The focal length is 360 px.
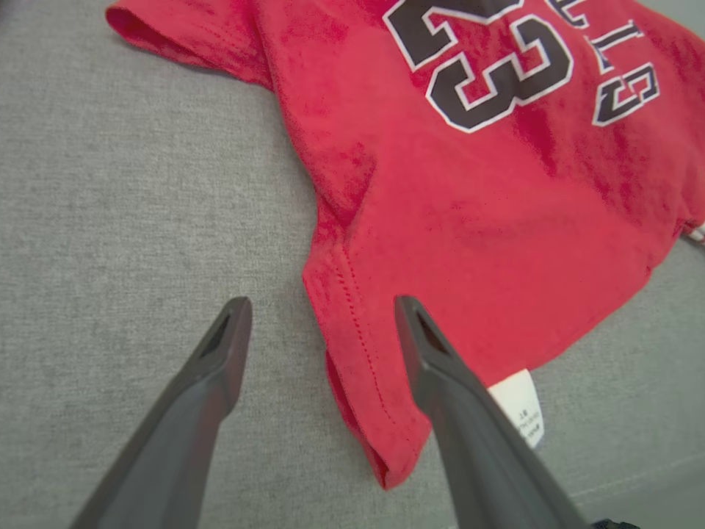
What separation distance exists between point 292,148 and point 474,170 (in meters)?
0.10

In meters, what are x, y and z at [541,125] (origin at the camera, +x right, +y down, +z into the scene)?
(0.110, -0.081, 0.217)

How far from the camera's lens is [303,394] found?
138 millimetres

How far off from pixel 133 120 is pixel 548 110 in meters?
0.22

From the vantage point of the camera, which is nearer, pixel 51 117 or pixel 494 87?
pixel 51 117

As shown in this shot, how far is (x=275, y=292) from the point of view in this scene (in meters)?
0.15

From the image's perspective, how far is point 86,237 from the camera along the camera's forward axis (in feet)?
0.44

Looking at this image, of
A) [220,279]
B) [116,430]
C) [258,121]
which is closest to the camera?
[116,430]

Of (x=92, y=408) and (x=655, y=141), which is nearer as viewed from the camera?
(x=92, y=408)

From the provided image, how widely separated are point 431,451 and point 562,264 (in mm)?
120

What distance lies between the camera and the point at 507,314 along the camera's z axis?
0.17 metres

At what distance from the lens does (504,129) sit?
22.1 centimetres

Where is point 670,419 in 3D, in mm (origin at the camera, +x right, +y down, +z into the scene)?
(172, 84, 193)

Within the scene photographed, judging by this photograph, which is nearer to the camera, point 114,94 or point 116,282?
point 116,282

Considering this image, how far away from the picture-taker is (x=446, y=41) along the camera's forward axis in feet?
0.70

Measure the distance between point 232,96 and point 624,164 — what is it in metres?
0.23

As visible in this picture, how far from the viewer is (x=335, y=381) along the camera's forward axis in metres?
0.14

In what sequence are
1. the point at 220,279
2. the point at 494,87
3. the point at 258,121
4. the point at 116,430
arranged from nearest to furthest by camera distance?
the point at 116,430
the point at 220,279
the point at 258,121
the point at 494,87

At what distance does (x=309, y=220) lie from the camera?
6.56 inches

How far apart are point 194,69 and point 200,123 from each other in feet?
0.12

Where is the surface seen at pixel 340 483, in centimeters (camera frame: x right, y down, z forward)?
(-0.5, 8.4, 13.2)

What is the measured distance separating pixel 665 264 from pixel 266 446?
266 millimetres

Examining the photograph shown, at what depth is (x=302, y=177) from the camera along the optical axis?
175 mm
